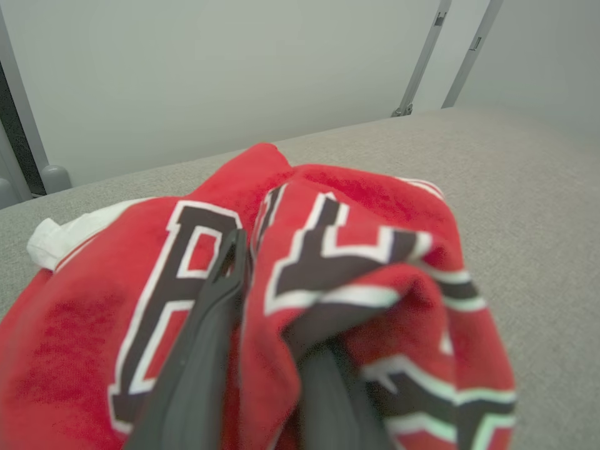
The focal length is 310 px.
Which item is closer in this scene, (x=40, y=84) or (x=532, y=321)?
(x=532, y=321)

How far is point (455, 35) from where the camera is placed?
908 mm

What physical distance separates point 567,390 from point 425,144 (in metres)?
0.327

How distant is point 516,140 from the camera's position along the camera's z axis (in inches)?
20.49

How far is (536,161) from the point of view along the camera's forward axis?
0.459m

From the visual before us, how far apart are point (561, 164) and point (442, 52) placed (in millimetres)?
652

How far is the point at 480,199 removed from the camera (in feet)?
1.121

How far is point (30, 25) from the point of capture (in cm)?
33.0

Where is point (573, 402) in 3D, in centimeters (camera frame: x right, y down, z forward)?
(15.8, 10.3, 18.5)

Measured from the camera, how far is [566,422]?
0.572 ft

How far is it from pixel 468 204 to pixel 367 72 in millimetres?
662

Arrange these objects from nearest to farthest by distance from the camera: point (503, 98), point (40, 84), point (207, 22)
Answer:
point (40, 84) < point (207, 22) < point (503, 98)

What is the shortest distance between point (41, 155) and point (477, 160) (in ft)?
2.076

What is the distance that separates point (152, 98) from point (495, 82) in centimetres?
89.9

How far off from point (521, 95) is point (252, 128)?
718mm

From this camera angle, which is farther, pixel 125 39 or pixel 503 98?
pixel 503 98

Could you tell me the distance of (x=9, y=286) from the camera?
17.4 cm

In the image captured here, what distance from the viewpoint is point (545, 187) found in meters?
0.395

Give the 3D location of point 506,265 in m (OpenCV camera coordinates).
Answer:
(0.166, 0.033, 0.264)

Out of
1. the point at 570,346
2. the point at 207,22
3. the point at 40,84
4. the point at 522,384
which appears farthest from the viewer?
the point at 207,22

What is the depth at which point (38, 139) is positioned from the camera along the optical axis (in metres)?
0.407

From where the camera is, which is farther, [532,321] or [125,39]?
[125,39]

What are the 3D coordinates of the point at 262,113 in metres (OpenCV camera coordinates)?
(-0.086, -0.254, 0.687)
